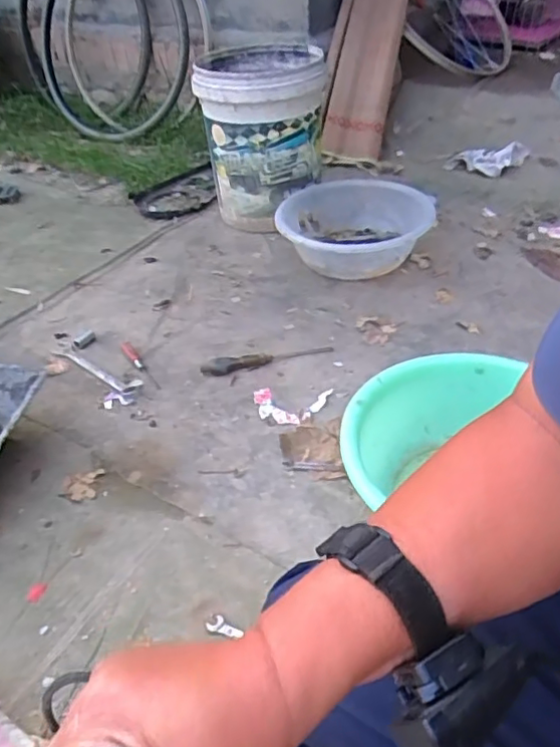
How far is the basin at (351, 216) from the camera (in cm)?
134.9
